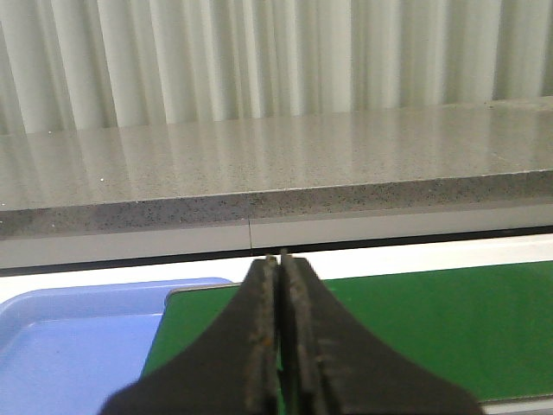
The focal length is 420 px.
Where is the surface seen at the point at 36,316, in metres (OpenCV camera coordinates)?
(-0.268, 0.143, 0.475)

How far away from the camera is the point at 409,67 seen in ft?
3.48

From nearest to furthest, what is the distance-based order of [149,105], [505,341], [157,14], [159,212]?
1. [505,341]
2. [159,212]
3. [157,14]
4. [149,105]

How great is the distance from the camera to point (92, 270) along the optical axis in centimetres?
59.8

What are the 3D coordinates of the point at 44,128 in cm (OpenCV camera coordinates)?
(-60.1, -15.5, 110.4)

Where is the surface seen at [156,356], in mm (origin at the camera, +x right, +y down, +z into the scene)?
(-89, 124, 314)

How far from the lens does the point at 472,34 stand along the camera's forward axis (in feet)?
3.36

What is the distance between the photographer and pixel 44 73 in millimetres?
1066

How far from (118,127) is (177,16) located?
32.1cm

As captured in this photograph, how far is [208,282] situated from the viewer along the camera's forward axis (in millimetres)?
477

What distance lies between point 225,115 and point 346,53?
34.0cm

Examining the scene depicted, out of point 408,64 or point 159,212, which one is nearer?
point 159,212

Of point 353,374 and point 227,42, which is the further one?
point 227,42

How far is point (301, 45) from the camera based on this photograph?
3.431ft

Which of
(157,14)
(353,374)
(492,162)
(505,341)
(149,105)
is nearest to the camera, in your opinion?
(353,374)

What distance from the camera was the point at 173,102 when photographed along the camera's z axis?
1.09 m

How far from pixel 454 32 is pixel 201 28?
61.2 cm

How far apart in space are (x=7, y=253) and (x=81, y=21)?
664 mm

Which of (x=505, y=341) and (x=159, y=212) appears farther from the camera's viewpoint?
(x=159, y=212)

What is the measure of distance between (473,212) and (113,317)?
484 mm

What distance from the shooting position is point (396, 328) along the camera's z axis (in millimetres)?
321

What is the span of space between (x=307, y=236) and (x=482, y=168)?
0.26 m

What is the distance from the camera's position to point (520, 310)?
330 millimetres
